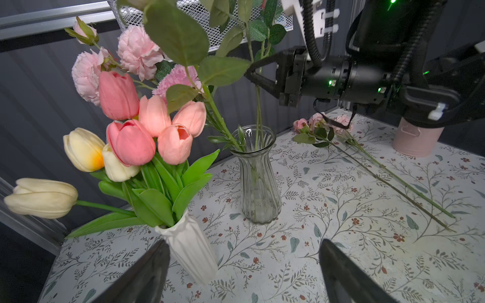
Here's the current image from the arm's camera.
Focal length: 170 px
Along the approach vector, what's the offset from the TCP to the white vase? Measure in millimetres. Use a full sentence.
The forward offset of the white vase from the gripper's fingertips along the tool axis is 114 millimetres.

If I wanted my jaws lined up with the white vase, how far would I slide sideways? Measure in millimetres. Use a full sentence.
Relative to the jaws, the side-to-side position of the white vase is 86 millimetres left.

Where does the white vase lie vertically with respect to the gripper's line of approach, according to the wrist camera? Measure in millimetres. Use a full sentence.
In the eye-in-hand camera, the up/down gap between the gripper's aim and the white vase is 172 millimetres down.

